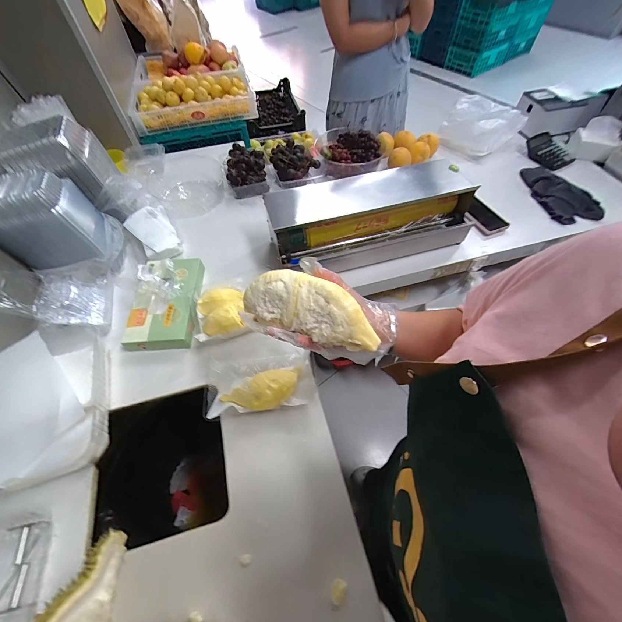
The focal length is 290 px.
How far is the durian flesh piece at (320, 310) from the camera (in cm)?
37.9
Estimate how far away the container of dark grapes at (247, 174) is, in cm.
97.5
